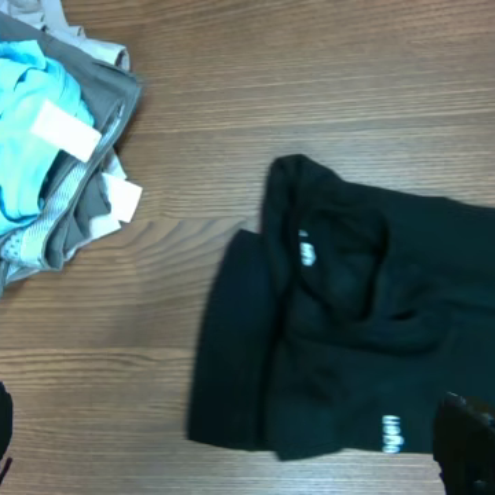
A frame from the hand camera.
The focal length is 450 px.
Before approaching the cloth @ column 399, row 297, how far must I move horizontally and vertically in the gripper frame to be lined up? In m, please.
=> Right by 0.153 m; down by 0.139 m.
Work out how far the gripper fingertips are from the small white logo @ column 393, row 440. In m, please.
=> 0.358 m.
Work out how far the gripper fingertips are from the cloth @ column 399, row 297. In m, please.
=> 0.335 m.
